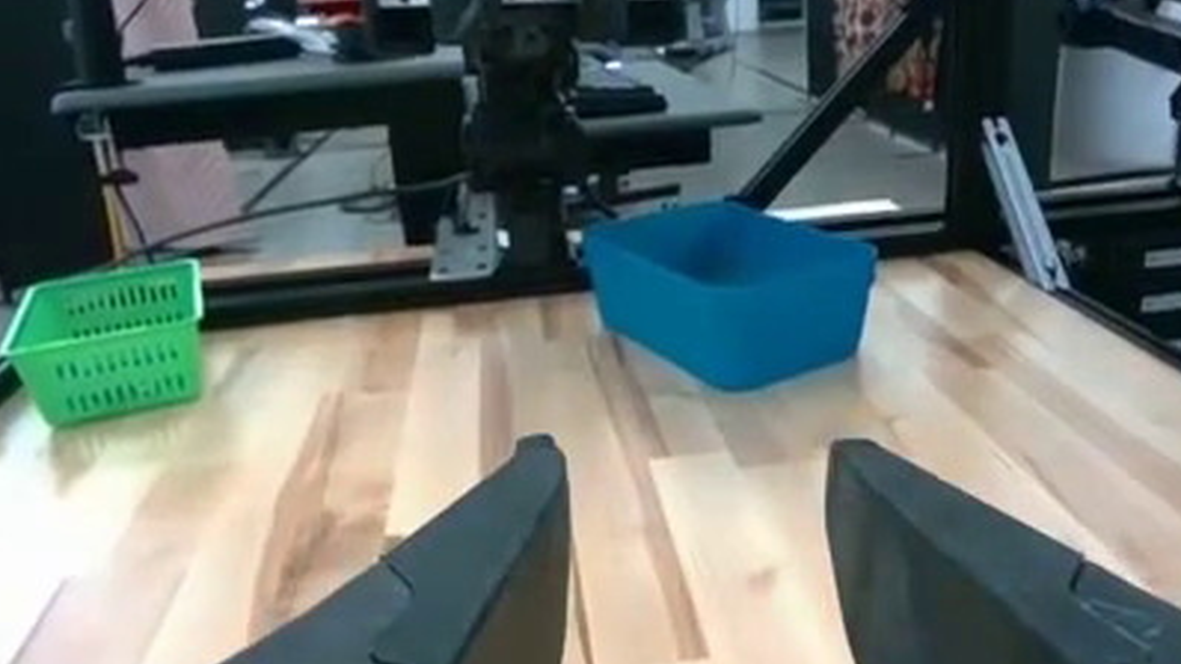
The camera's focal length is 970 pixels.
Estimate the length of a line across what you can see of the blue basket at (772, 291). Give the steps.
Real size ≈ 19.1 cm
Edge pixels: (586, 254), (859, 336)
Apparent size = √((859 − 586)² + (336 − 254)²) = 285 px
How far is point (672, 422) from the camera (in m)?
0.54
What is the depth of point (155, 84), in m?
1.10
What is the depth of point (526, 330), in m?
0.69
